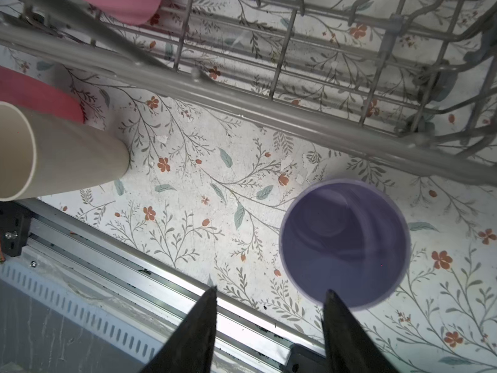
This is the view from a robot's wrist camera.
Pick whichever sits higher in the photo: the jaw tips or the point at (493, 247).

In the photo, the point at (493, 247) appears higher than the jaw tips.

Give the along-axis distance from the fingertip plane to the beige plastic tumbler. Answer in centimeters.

Around 10.4 centimetres to go.

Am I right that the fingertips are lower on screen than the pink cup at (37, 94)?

Yes.

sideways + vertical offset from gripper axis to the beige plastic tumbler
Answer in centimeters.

You'd go 19.1 centimetres to the left and 2.9 centimetres up.

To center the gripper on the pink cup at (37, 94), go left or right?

Left, as far as I can tell.

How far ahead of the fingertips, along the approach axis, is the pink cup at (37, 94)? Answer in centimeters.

18.2 centimetres in the pointing direction.

